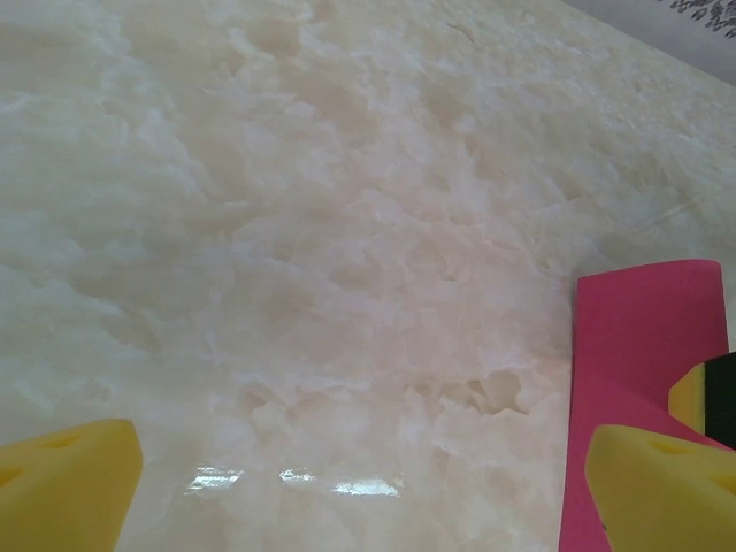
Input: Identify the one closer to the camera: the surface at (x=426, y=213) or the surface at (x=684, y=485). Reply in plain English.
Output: Of the surface at (x=426, y=213) and the surface at (x=684, y=485), the shallower in depth is the surface at (x=684, y=485).
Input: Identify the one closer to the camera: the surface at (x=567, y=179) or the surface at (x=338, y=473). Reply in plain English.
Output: Of the surface at (x=567, y=179) and the surface at (x=338, y=473), the shallower in depth is the surface at (x=338, y=473).
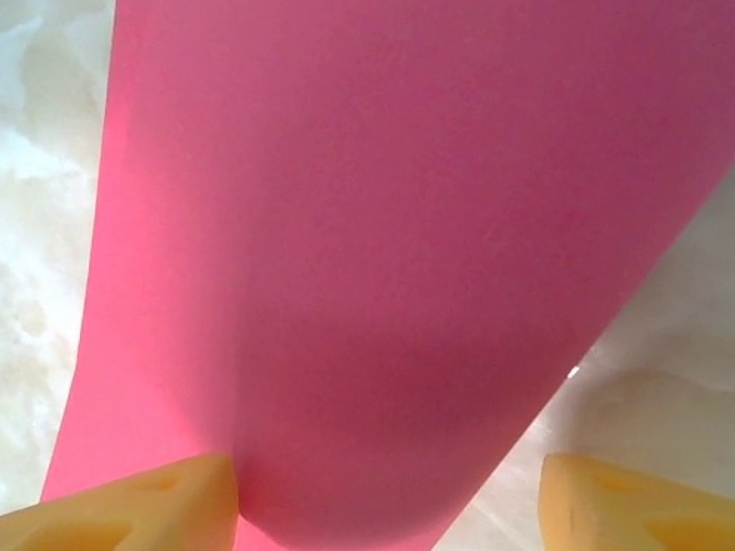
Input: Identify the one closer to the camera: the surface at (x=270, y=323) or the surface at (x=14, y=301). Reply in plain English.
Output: Of the surface at (x=270, y=323) and the surface at (x=14, y=301), the shallower in depth is the surface at (x=270, y=323).
